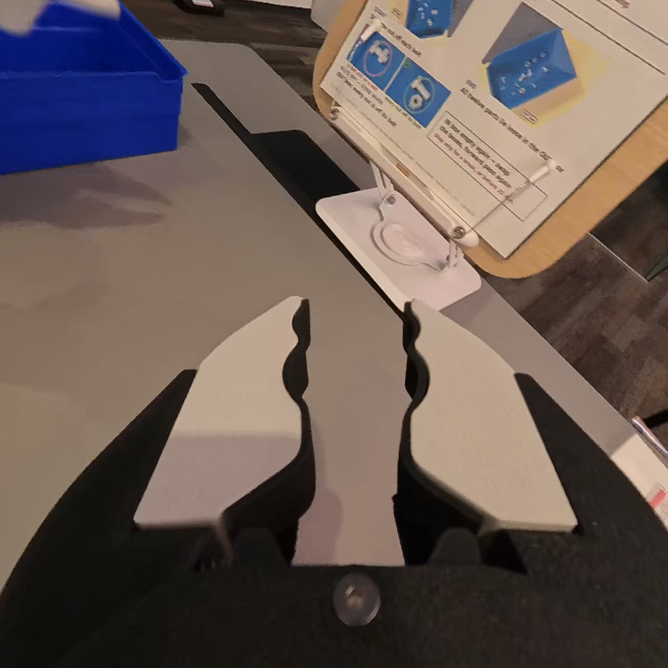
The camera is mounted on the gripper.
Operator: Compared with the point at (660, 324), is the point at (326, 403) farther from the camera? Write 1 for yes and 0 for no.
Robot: 0
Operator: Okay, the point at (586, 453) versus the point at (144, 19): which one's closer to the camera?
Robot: The point at (586, 453).
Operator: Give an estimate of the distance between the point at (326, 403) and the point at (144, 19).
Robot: 285.0 centimeters.
